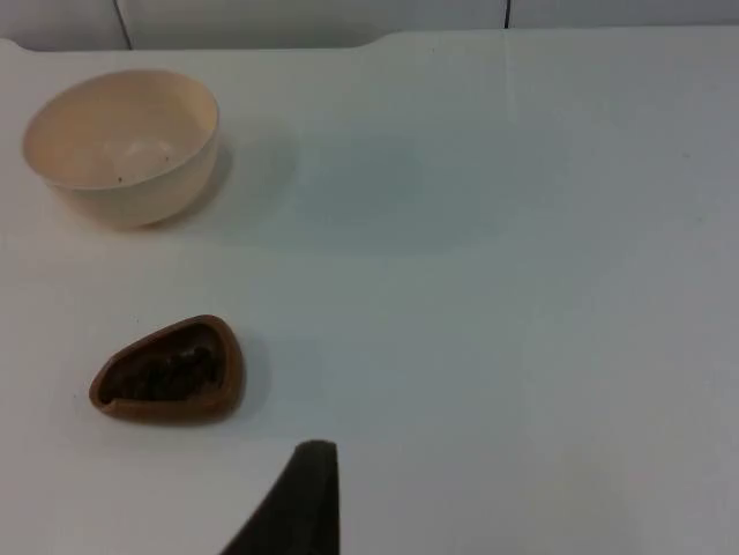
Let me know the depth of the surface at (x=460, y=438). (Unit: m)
Estimated at 0.427 m.
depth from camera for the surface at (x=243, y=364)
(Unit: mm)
458 mm from the camera.
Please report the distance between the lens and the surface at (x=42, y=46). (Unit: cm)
It's roughly 76.5 cm from the lens.
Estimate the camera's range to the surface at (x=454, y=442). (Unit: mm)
Approximately 425 mm.
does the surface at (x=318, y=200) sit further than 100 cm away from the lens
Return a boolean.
false
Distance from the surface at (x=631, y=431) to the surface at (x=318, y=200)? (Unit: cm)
Estimated: 29.3 cm.
